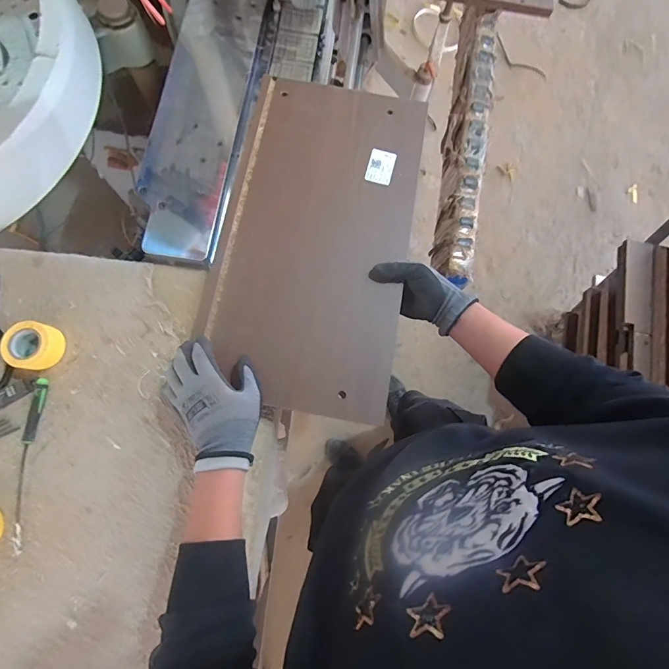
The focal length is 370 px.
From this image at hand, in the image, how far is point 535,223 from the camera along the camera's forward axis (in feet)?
5.767

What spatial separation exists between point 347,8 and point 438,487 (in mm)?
1113

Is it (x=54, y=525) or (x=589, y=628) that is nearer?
(x=589, y=628)

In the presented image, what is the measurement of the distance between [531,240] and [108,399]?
5.913 ft

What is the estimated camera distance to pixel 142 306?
0.570 metres

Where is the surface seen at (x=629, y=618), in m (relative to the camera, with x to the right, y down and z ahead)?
(0.126, 0.122, 0.160)

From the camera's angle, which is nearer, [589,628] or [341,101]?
[589,628]

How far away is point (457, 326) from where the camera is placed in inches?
21.56

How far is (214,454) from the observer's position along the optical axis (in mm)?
434

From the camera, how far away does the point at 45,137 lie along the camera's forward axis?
562 mm

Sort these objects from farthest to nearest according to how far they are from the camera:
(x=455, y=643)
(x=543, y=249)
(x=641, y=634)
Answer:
(x=543, y=249), (x=455, y=643), (x=641, y=634)

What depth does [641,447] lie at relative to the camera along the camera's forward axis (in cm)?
25.9

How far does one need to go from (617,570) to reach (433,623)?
99mm

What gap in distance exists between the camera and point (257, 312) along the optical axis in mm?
542

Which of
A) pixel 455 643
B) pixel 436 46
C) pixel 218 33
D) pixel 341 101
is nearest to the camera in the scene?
pixel 455 643

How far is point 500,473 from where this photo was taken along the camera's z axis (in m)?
0.302

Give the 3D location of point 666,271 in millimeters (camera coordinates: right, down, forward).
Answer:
(885, -167, 995)

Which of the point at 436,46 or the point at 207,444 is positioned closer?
the point at 207,444

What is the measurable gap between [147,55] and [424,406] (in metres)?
0.909

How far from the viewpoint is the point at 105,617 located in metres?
0.493

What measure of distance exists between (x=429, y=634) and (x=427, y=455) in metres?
0.257

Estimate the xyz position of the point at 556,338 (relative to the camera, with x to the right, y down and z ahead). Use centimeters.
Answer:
(92.6, 1.5, 155.7)

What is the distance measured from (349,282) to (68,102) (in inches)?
20.95
